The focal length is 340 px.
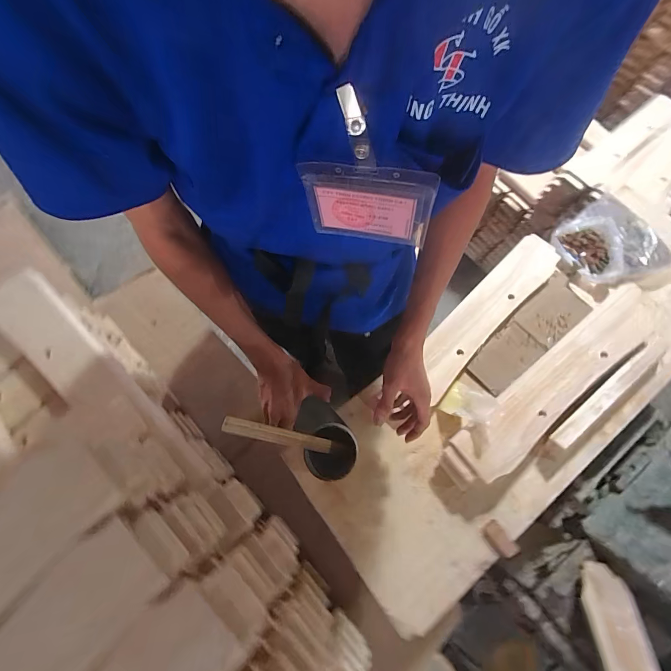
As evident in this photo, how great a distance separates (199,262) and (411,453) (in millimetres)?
452

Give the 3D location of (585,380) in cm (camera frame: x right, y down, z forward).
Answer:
(42.1, 7.6, 57.6)

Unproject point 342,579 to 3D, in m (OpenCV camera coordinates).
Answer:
(0.013, 0.445, 0.622)

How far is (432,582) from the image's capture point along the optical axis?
0.53 m

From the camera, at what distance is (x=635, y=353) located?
0.59 meters

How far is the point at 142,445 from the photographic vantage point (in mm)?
425

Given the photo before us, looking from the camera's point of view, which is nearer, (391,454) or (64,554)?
(64,554)

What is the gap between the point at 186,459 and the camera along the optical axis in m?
0.48

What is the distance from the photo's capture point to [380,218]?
0.28m

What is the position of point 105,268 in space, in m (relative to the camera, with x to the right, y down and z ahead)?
(-1.048, -0.306, 1.556)

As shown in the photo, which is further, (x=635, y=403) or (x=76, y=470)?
(x=635, y=403)

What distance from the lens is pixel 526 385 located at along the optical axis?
1.873 ft

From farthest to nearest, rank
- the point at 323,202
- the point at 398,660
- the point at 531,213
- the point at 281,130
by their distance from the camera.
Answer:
the point at 531,213, the point at 398,660, the point at 323,202, the point at 281,130

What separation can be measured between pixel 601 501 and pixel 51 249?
225.0 centimetres

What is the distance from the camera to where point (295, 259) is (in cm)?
40.5

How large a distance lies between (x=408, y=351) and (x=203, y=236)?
11.83 inches

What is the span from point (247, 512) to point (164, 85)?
501mm

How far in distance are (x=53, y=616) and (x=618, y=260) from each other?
37.85 inches

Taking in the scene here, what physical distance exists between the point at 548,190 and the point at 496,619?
1137mm

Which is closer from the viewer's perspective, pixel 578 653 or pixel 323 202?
pixel 323 202

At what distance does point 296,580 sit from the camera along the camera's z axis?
0.48m

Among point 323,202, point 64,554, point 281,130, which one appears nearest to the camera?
point 281,130

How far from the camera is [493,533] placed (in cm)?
53.7
